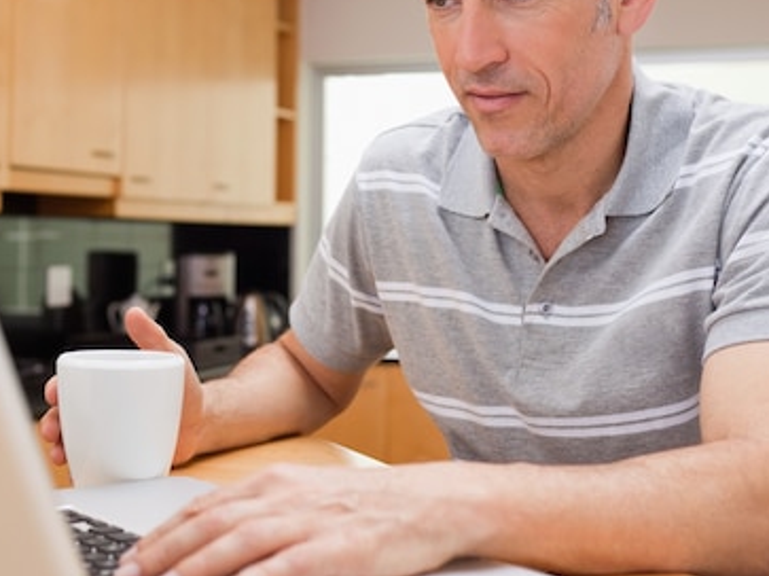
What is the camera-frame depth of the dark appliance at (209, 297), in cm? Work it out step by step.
Edge pixels: (206, 253), (206, 339)
Physical size across the line of sight ≈ 33.4 cm
Size in pixels = 339 - 253 = 86 px
Focal length ≈ 1180 px
Depth = focal length × physical size / size in pixels = 1180 × 33.4 / 86 = 458.3 cm
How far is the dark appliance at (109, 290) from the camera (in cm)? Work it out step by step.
Edge pixels: (110, 249), (110, 331)
Physical size across the line of sight ≈ 28.8 cm
Size in pixels = 331 - 249 = 82 px
Depth = focal length × physical size / size in pixels = 1180 × 28.8 / 82 = 414.4 cm
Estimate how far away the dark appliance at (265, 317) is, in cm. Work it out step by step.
Edge pixels: (253, 292), (253, 350)
Physical size across the line of sight ≈ 22.4 cm
Size in pixels = 350 - 292 = 58 px
Depth = focal length × physical size / size in pixels = 1180 × 22.4 / 58 = 455.7 cm
